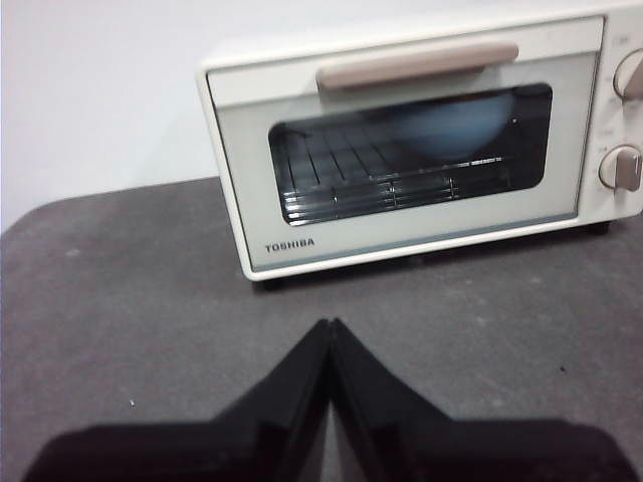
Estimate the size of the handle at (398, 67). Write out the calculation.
Physical size: about 13.6 cm
Endpoints: (316, 80), (517, 50)
Size in pixels = sqrt((517 - 316)^2 + (80 - 50)^2) = 203 px
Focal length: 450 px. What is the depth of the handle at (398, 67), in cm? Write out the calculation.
Distance = focal length * physical size / size in pixels = 450 * 13.6 / 203 = 30.1 cm
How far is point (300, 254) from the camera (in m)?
0.391
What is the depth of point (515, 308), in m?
0.359
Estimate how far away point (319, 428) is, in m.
0.107
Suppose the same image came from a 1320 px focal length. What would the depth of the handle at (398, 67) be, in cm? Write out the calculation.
Distance = focal length * physical size / size in pixels = 1320 * 13.6 / 203 = 88.4 cm
